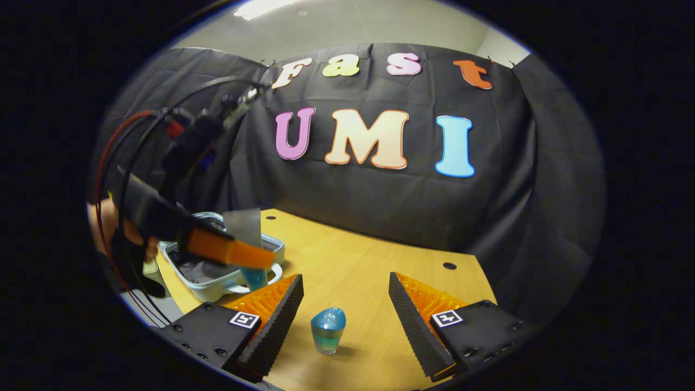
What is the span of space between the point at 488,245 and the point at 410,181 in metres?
0.541

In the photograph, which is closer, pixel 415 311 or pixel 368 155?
pixel 415 311

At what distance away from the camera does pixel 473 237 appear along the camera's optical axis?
24.94 inches

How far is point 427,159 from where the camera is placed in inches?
26.26

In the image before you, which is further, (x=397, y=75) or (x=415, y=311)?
(x=397, y=75)

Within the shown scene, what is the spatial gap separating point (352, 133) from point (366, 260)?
2.037ft

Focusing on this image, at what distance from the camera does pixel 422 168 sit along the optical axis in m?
0.679

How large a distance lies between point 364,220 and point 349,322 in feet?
1.823

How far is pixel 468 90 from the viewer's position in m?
0.538

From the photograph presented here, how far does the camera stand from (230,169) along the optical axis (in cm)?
103.5

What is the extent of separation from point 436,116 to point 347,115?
0.426 meters

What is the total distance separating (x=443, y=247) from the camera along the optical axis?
0.686 metres

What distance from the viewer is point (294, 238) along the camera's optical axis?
2.185ft

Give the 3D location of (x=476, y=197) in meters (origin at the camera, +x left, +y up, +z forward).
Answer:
(-0.560, 0.014, 0.603)

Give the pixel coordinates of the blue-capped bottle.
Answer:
(328, 329)

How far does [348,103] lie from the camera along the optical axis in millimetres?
749

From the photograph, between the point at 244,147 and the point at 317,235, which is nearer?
the point at 317,235

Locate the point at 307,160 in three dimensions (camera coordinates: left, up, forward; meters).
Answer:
(0.205, 0.229, 0.849)
